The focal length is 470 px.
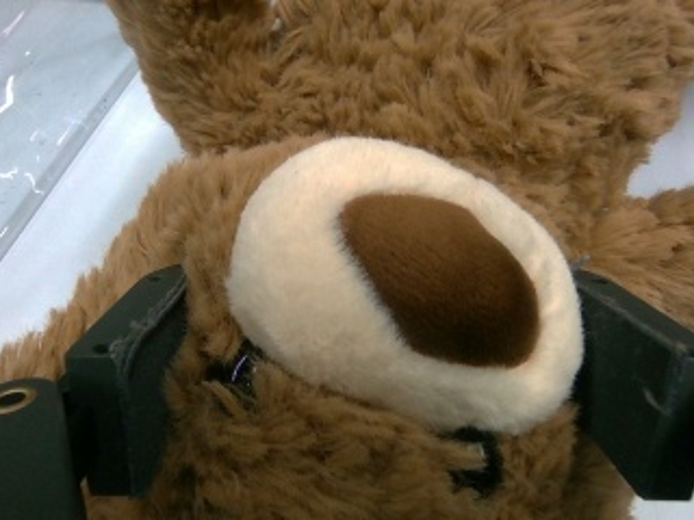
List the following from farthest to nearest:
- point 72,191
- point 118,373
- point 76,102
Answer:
point 76,102
point 72,191
point 118,373

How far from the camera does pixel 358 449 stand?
0.074 metres

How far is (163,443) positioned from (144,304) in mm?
24

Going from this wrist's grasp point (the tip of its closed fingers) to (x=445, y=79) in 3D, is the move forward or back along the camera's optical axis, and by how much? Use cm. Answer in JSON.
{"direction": "forward", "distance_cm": 1.9}

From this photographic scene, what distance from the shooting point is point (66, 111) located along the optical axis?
24.7cm

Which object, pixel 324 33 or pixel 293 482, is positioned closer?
pixel 293 482

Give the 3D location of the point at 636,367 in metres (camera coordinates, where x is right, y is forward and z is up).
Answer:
(0.044, 0.074, -0.017)

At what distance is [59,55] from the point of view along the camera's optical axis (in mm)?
269

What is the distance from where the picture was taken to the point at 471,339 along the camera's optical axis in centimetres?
7.3

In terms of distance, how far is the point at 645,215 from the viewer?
0.123 meters

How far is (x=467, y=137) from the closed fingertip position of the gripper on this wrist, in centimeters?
5.0

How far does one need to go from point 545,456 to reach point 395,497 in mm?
26

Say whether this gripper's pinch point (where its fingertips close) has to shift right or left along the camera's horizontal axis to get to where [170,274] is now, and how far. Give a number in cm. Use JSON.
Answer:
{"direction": "left", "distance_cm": 4.0}

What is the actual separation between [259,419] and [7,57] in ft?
1.024

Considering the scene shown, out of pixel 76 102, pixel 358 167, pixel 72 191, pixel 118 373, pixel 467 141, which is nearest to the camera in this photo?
pixel 118 373

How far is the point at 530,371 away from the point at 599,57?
9.5 cm

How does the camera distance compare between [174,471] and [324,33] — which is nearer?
[174,471]

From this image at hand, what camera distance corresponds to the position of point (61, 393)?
0.208 ft

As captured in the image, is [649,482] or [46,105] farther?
[46,105]

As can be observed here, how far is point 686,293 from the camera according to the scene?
0.353 ft

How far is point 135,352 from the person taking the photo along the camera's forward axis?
69 mm

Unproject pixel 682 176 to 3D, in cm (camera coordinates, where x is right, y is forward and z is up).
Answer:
(14.0, 20.2, 3.5)

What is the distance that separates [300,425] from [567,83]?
109mm

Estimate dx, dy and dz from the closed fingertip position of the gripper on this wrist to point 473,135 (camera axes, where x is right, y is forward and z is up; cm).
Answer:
(2.9, 1.5, 4.0)

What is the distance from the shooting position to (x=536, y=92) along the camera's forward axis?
0.126 meters

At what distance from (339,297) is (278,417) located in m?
0.022

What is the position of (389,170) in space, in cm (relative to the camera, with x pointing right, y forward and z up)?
(0.8, 8.6, 1.6)
